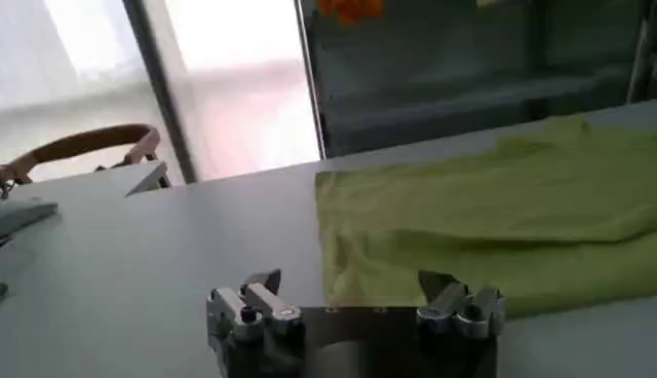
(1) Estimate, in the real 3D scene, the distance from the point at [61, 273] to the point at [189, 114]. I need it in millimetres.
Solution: 1408
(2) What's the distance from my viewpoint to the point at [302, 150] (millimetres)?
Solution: 1714
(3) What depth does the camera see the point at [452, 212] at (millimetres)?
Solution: 351
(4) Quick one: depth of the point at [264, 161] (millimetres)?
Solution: 1732
